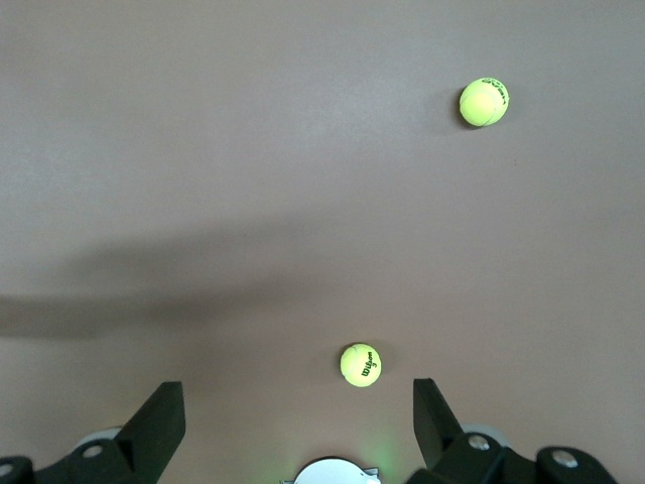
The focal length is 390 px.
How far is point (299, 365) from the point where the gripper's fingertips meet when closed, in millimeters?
548

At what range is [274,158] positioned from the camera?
1.993 ft

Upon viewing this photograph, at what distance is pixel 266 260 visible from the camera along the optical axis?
0.644 m

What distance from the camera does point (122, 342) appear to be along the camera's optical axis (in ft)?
2.190

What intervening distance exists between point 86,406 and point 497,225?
2.574 ft

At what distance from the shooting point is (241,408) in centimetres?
70.3

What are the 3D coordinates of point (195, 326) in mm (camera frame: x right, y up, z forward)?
(-222, -141, 665)

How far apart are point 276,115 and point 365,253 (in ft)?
0.851

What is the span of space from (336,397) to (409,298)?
0.741ft

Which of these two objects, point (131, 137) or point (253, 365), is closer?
point (131, 137)

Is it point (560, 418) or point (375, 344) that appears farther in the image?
point (560, 418)

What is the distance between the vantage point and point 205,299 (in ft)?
2.151

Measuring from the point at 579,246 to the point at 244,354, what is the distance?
0.603m

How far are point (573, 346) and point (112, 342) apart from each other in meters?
0.815

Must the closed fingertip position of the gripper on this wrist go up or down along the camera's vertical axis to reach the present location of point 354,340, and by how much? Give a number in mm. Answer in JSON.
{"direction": "down", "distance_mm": 109}

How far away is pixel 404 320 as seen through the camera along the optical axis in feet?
2.214

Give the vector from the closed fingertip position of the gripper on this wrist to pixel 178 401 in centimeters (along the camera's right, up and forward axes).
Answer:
(-4.5, -0.1, -1.6)

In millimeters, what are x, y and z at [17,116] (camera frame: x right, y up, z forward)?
(-462, 191, 581)

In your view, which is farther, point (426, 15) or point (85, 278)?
point (85, 278)

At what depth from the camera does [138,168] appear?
0.604 m

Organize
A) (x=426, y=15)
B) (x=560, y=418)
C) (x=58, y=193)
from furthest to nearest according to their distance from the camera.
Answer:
(x=560, y=418), (x=58, y=193), (x=426, y=15)

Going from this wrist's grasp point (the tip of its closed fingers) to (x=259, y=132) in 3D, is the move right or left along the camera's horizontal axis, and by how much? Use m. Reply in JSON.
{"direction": "left", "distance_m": 0.089}

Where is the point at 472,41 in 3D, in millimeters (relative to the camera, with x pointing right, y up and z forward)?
(220, 302, 578)

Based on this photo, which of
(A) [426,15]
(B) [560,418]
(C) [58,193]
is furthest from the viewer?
(B) [560,418]

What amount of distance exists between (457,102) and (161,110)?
17.73 inches

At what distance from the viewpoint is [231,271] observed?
646 mm

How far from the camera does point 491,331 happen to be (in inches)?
26.95
